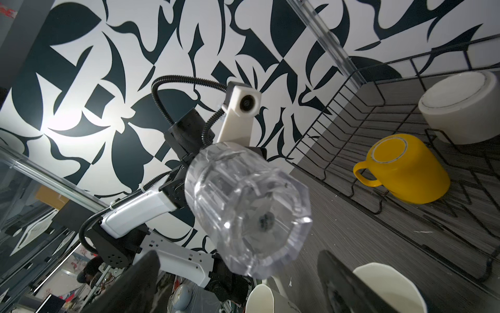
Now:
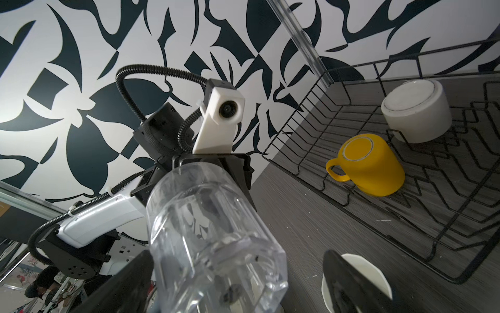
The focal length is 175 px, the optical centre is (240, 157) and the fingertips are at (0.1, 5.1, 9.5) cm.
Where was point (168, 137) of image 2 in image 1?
[192, 137]
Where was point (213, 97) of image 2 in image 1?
[235, 93]
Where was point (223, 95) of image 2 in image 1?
[243, 91]
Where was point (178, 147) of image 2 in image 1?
[202, 145]
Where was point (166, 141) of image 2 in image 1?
[191, 140]
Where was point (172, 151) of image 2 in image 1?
[196, 149]
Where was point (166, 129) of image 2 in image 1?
[190, 131]
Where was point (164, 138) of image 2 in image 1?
[189, 138]
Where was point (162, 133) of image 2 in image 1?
[187, 134]
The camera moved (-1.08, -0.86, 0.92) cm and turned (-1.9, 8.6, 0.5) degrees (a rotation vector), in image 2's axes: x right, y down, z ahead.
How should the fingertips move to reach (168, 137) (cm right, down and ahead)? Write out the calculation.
Same point in image 1: (192, 137)
Lens distortion: small
Without the rotation = (192, 137) rotated by (1.9, -8.6, -0.5) degrees = (162, 130)
Parallax in y = 130 − 137 = -7 px, too small to triangulate
Depth ≈ 24.3 cm
Right of the camera ≈ -10.0 cm
Down from the camera ≈ -2.6 cm
Offset = (right, down, depth) − fingertips = (-10.0, -2.6, 24.3) − (0.1, 5.1, 9.5) = (-10.1, -7.7, 14.8) cm
Between the fingers? no
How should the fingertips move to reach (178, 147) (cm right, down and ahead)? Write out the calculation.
Same point in image 1: (202, 145)
Lens distortion: small
Without the rotation = (202, 145) rotated by (1.9, -8.6, -0.5) degrees = (173, 139)
Parallax in y = 139 − 147 = -8 px, too small to triangulate
Depth ≈ 25.1 cm
Right of the camera = (x − centre x) × depth ÷ focal length = (178 − 240) × 25.1 ÷ 175 = -8.9 cm
Down from the camera = (y − centre y) × depth ÷ focal length = (147 − 157) × 25.1 ÷ 175 = -1.4 cm
Offset = (right, down, depth) − fingertips = (-8.9, -1.4, 25.1) − (0.1, 5.1, 9.5) = (-9.0, -6.5, 15.6) cm
Between the fingers? no
